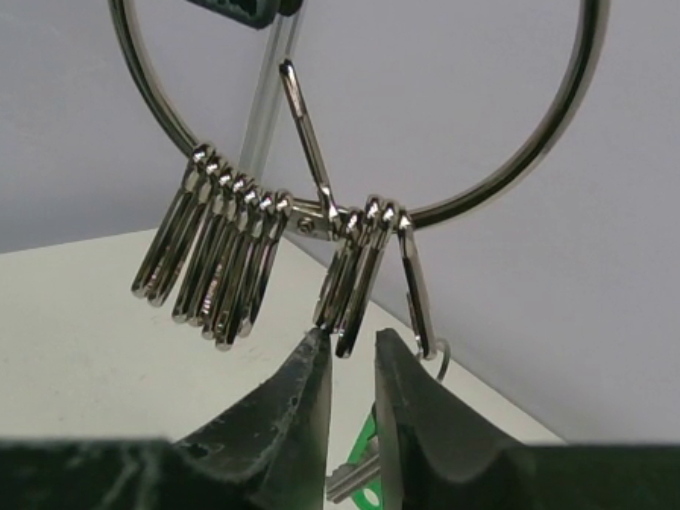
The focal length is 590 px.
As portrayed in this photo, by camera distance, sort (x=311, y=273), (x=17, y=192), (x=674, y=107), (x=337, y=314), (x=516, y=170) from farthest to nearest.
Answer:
(x=311, y=273) → (x=17, y=192) → (x=674, y=107) → (x=337, y=314) → (x=516, y=170)

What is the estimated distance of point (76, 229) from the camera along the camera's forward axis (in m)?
0.795

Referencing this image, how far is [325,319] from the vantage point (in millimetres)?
136

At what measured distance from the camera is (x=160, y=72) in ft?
2.518

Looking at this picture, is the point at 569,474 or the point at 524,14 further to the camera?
the point at 524,14

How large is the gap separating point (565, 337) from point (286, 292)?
1.153 feet

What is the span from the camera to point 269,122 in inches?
36.26

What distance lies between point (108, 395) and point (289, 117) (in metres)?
0.514

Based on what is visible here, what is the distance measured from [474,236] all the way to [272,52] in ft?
1.329

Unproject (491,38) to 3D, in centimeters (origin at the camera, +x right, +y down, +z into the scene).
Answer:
(17.6, -25.1, 68.5)

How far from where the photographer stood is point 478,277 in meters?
0.744

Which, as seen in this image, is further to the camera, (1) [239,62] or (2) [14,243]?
(1) [239,62]

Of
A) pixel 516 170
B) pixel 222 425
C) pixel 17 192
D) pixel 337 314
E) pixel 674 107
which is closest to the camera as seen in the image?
pixel 222 425

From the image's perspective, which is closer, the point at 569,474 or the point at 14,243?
the point at 569,474

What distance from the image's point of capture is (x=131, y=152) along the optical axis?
79.8 centimetres

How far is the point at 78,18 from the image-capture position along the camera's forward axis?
0.659m

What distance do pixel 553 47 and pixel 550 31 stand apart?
0.018m

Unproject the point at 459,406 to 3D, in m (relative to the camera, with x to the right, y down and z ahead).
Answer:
(0.019, 0.024, 0.093)

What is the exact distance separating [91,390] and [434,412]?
51.1 centimetres

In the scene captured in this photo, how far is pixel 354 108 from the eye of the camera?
82.4cm

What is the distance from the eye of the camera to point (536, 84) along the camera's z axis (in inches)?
25.98

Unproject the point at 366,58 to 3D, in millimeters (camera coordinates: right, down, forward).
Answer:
(36, -263, 798)

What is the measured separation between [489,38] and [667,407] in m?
0.460
